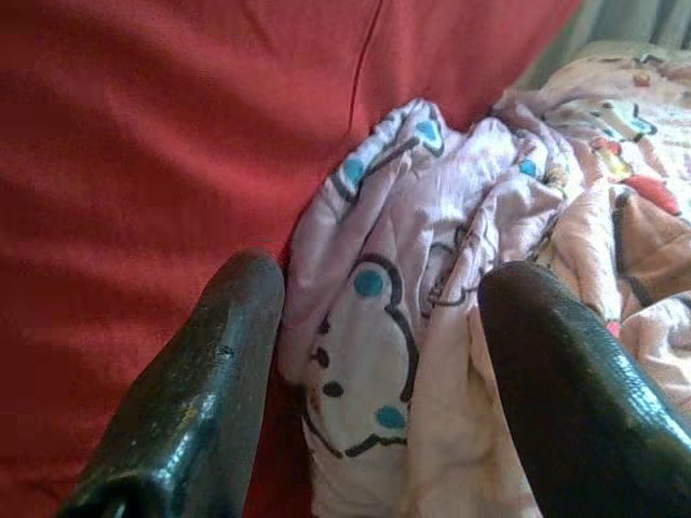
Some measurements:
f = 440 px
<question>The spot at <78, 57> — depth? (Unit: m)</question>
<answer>0.145</answer>
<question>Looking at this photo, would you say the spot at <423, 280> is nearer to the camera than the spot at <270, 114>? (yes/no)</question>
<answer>No.</answer>
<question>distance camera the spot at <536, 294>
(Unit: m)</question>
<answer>0.081</answer>
